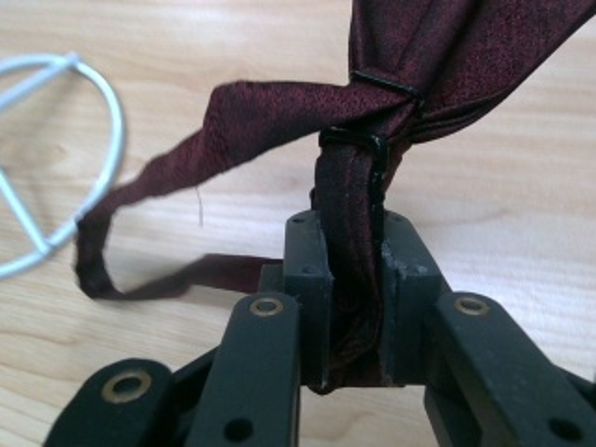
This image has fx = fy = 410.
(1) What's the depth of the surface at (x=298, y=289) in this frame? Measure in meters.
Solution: The surface at (x=298, y=289) sits about 0.078m away.
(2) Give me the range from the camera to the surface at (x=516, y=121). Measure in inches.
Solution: Looks like 7.5in.
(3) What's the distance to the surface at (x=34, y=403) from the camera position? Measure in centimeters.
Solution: The depth is 18.6cm.
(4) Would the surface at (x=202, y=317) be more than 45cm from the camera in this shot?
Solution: nope
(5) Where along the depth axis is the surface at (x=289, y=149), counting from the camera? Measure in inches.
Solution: The camera is 8.1in from the surface at (x=289, y=149).
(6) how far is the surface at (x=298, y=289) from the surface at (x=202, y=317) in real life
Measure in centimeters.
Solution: Looks like 12.1cm.
